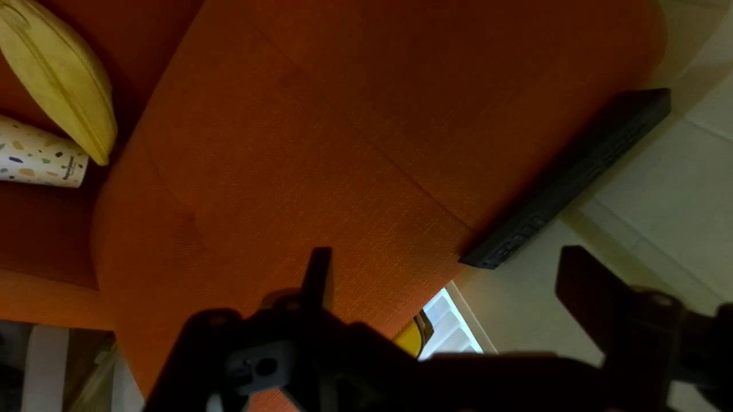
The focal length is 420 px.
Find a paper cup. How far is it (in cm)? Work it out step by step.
Pixel: (44, 159)
Endpoints: (38, 184), (45, 131)
Size in the image = √((45 − 38)² + (184 − 131)²) = 53 px
Real size ≈ 6.9 cm
Distance from the camera = focal length × real size / size in the image = 420 × 6.9 / 53 = 54.7 cm
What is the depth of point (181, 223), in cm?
42.8
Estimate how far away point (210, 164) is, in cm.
40.8
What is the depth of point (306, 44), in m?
0.38
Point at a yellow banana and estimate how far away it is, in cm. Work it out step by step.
Pixel: (57, 67)
Endpoints: (33, 97), (93, 53)
Size in the image = √((93 − 33)² + (97 − 53)²) = 74 px
Real size ≈ 8.9 cm
Distance from the camera = focal length × real size / size in the image = 420 × 8.9 / 74 = 50.5 cm
